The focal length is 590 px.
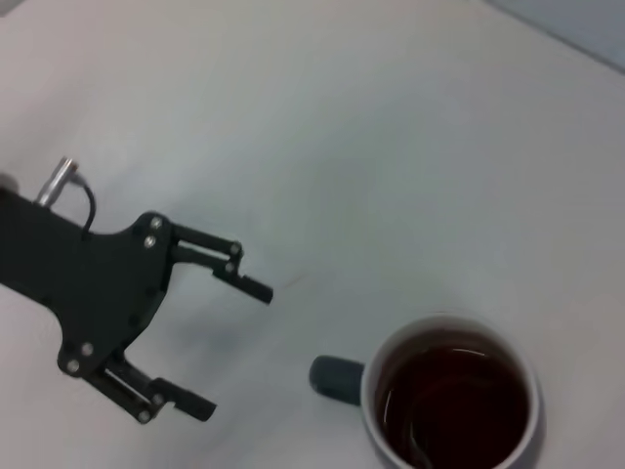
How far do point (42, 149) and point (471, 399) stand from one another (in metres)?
0.421

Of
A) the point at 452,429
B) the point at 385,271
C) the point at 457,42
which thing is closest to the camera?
the point at 452,429

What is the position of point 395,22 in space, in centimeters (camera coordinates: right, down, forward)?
(6.4, -17.9, 49.9)

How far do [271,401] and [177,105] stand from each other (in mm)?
277

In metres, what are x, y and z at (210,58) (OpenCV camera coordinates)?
(-0.098, -0.160, 0.534)

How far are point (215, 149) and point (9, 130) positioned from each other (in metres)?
0.217

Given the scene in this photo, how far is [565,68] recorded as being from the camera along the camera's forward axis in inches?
17.19

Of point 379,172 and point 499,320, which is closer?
point 499,320

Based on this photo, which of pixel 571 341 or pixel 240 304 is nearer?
pixel 571 341

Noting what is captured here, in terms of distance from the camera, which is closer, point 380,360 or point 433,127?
point 380,360

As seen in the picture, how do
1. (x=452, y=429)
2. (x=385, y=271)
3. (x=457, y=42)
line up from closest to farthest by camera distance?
1. (x=452, y=429)
2. (x=385, y=271)
3. (x=457, y=42)

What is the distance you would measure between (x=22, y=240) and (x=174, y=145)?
24.8 cm

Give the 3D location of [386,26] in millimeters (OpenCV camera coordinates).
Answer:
(56, -176, 500)

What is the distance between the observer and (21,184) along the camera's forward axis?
0.519 m

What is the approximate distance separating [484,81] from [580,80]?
0.217ft

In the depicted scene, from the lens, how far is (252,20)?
54.4cm

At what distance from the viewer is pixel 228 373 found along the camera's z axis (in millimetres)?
392

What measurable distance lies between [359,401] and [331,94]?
248 millimetres

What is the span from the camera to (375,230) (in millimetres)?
415

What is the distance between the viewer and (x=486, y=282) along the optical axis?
378 mm

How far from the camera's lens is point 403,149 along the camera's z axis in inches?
17.30

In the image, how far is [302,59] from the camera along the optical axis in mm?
507

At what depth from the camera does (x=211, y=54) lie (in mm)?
536
